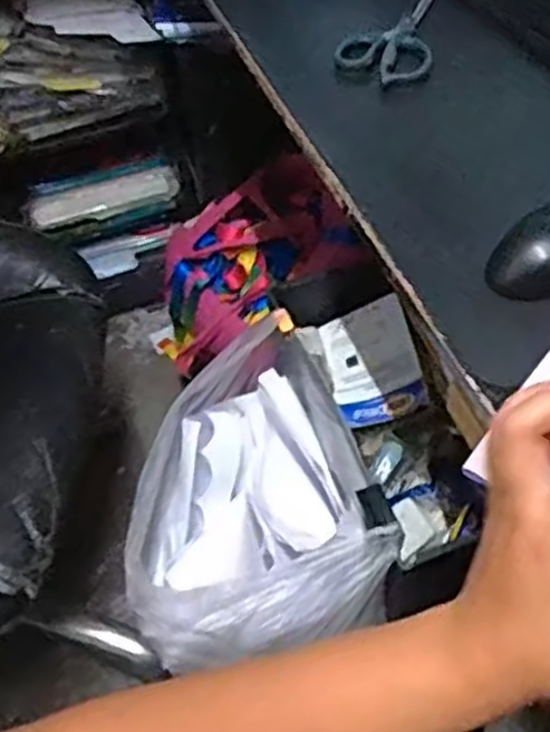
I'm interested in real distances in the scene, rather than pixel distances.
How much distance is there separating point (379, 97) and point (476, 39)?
0.407 feet

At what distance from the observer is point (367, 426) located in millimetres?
786

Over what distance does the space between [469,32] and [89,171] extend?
0.712 m

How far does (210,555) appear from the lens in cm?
73.8

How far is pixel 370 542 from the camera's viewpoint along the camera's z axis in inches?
24.73

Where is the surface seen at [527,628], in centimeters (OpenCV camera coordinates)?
(10.8, 11.1, 36.0)

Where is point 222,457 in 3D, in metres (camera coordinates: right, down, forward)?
(-0.045, 0.079, 0.756)

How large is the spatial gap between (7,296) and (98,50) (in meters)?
0.388

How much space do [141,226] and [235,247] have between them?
250mm

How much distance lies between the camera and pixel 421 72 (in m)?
0.728

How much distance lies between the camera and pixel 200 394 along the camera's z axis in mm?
737

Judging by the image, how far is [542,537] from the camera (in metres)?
0.354

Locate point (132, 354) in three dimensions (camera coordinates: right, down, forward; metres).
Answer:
(-0.238, -0.023, 1.430)

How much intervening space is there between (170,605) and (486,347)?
300 mm

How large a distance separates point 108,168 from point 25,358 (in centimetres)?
49.9

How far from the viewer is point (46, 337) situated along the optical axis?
925mm

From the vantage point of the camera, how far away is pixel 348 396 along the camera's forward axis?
0.793 meters

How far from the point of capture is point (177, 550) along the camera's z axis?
0.728 metres
